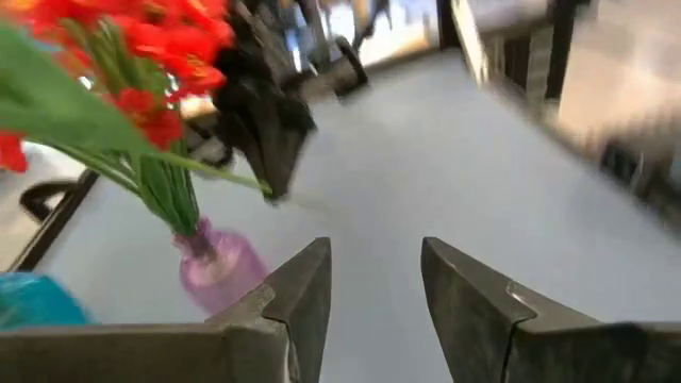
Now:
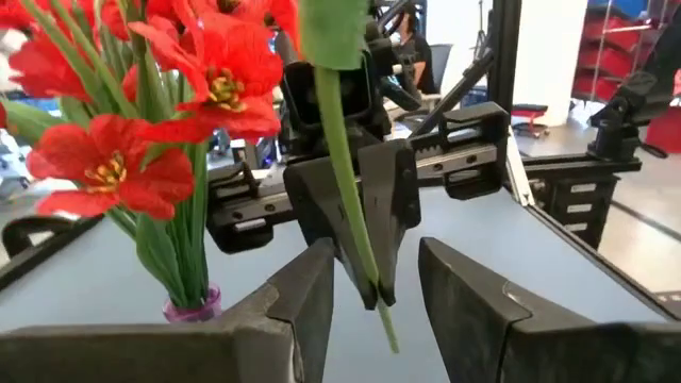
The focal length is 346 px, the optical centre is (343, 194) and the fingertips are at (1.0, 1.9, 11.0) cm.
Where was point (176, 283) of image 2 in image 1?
[172, 213]
